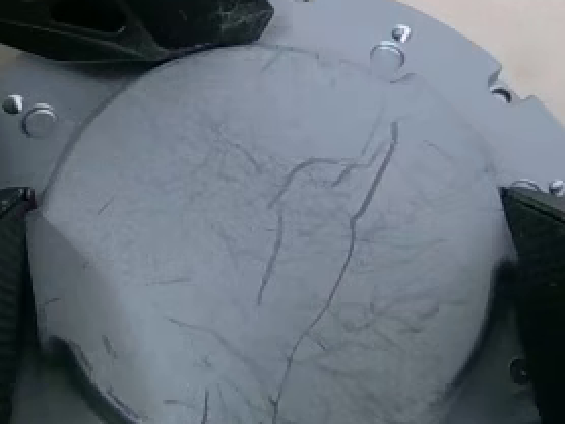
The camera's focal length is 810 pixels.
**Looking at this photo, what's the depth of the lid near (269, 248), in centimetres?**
It's 9.4 centimetres away.

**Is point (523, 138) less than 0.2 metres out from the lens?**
yes

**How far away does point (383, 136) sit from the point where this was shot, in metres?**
Around 0.102 metres.

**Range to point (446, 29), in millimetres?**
It's about 115 millimetres away.

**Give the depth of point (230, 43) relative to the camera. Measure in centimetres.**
10.5 centimetres.

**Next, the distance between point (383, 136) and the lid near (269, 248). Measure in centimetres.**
approx 2.1 centimetres

